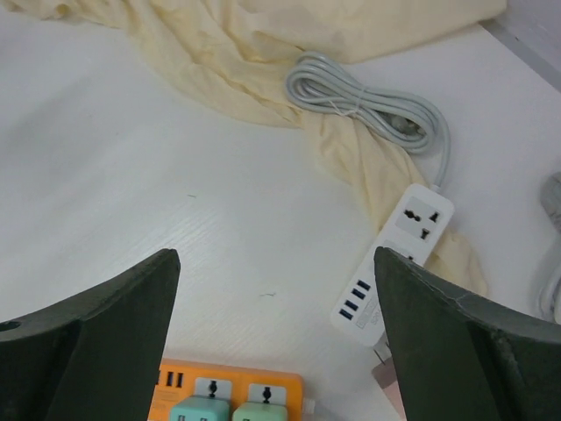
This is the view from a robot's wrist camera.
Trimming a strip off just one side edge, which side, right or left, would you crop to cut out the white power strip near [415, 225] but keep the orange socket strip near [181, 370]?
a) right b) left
a) right
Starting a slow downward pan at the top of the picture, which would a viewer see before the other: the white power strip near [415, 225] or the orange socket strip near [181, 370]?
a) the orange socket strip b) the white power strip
b) the white power strip
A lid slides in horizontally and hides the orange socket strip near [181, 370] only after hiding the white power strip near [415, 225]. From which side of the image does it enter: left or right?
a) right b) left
a) right
